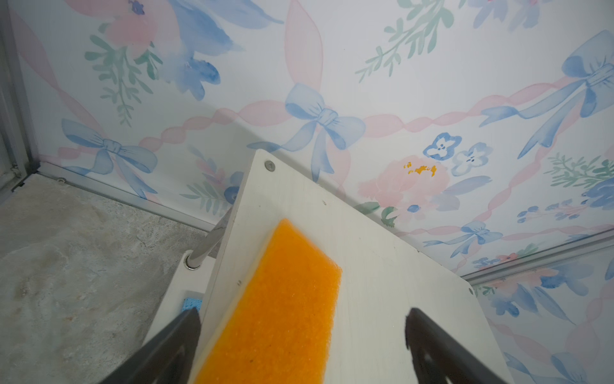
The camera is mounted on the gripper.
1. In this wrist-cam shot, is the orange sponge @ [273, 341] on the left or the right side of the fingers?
left
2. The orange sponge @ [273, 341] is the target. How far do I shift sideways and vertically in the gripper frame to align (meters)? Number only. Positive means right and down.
[-0.016, 0.041]
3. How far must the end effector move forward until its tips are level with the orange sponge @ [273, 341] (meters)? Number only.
0.017
